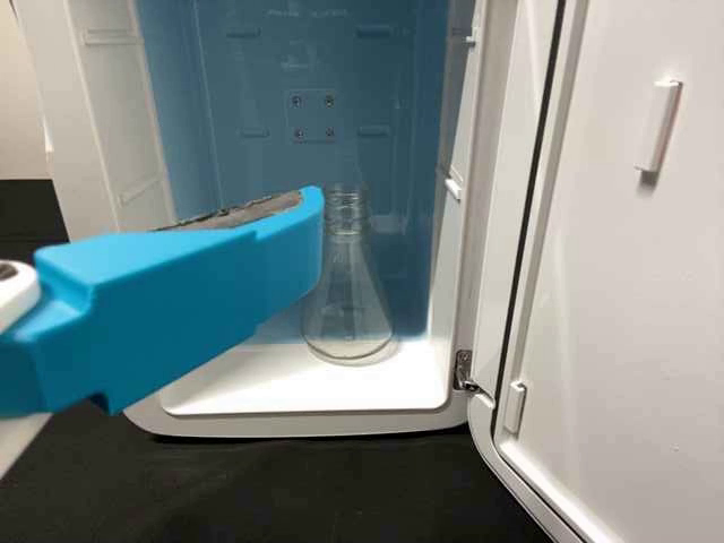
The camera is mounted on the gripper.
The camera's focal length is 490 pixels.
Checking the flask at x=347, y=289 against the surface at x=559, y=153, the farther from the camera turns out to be the flask at x=347, y=289.
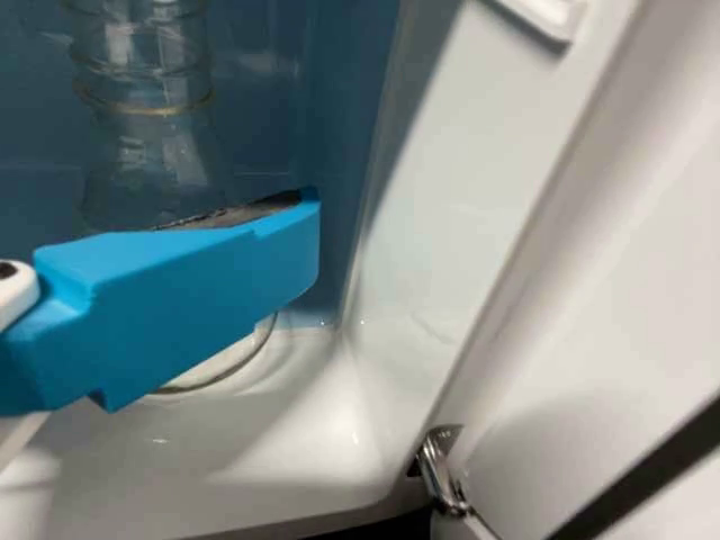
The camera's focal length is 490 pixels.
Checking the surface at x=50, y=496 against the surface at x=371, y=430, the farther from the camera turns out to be the surface at x=371, y=430.
